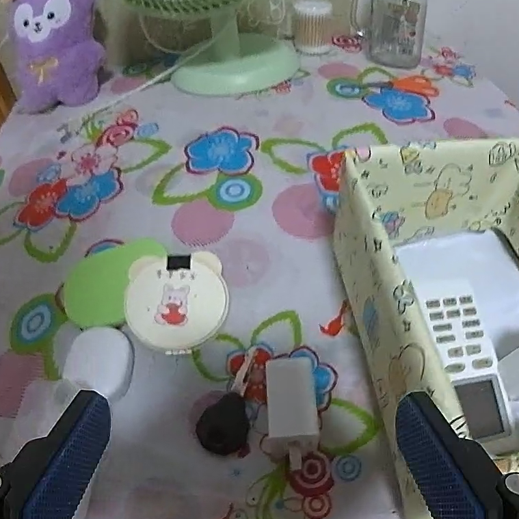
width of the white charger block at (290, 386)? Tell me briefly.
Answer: Around 2.6 centimetres across.
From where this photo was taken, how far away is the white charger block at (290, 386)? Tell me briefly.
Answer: 22.2 centimetres.
